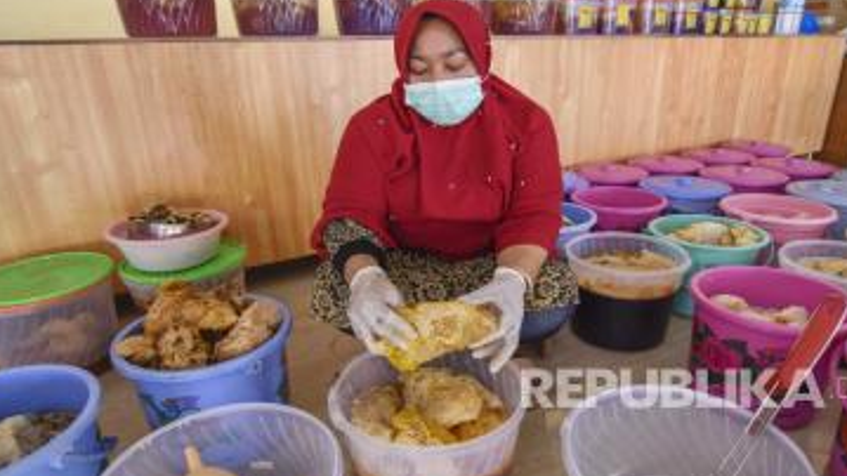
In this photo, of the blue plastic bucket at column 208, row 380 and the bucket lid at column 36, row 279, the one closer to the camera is the blue plastic bucket.
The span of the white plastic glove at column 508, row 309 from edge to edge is 4 inches.
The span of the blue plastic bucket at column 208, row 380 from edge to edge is 11 inches.
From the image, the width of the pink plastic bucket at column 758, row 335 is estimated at 13 inches.
